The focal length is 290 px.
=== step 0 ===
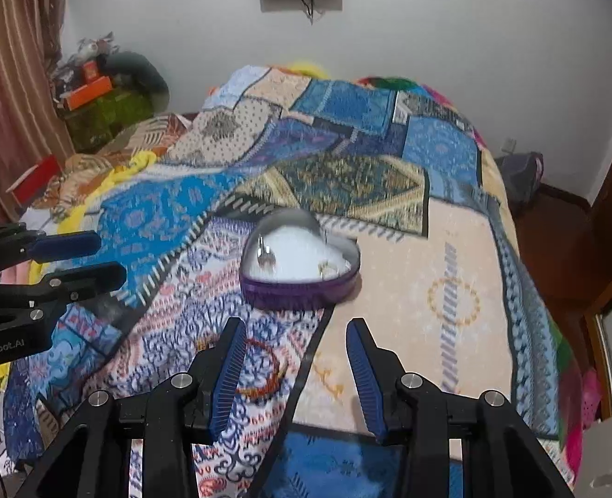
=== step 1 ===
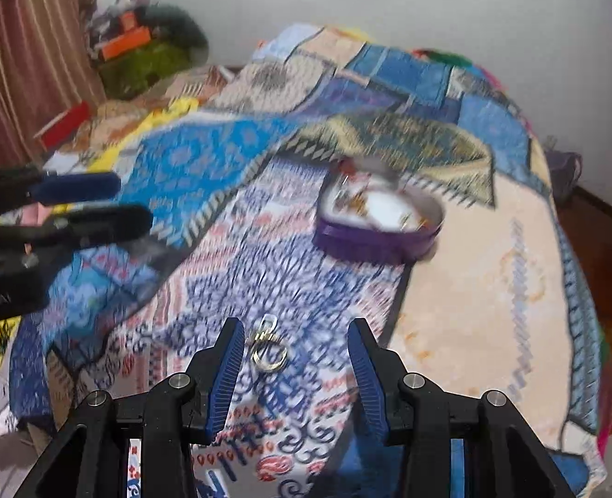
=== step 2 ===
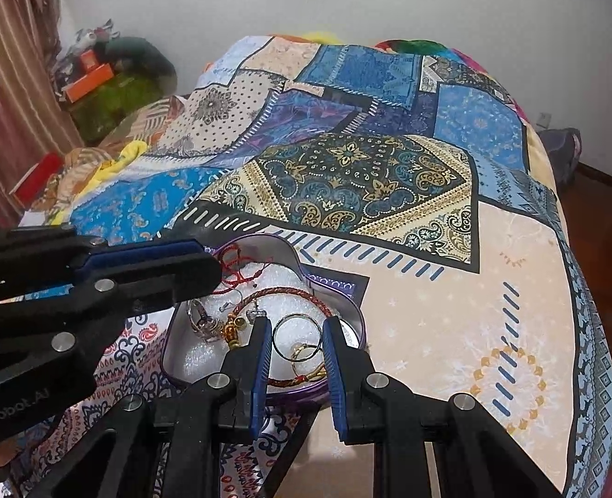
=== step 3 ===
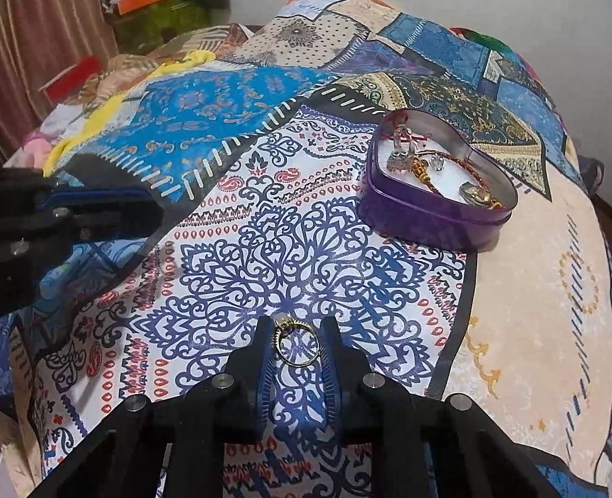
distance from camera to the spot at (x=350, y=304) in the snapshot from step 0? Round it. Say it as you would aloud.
twenty-three centimetres
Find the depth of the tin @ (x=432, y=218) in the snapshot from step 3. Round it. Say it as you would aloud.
thirteen centimetres
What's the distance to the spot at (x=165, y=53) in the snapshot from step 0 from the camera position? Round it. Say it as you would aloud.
one hundred twenty-nine centimetres
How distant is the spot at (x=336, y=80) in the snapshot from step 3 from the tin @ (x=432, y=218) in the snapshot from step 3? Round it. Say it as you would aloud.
nineteen centimetres
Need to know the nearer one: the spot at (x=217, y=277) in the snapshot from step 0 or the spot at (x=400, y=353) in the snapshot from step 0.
the spot at (x=400, y=353) in the snapshot from step 0
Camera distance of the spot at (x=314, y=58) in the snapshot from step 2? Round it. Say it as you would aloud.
fifty-eight centimetres
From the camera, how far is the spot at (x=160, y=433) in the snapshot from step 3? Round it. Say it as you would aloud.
six centimetres
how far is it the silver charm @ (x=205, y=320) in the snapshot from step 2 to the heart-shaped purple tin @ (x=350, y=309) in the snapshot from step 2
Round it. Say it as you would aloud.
seven centimetres
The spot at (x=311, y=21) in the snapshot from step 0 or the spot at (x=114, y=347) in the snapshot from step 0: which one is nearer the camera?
the spot at (x=114, y=347) in the snapshot from step 0
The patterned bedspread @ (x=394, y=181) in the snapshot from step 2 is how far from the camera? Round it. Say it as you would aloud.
twenty-two centimetres
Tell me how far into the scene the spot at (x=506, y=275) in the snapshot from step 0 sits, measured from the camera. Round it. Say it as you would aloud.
twenty-five centimetres
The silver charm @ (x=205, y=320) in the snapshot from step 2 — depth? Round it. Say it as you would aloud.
fourteen centimetres
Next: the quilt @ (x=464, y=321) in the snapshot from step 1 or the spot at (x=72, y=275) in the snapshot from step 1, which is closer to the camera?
the quilt @ (x=464, y=321) in the snapshot from step 1
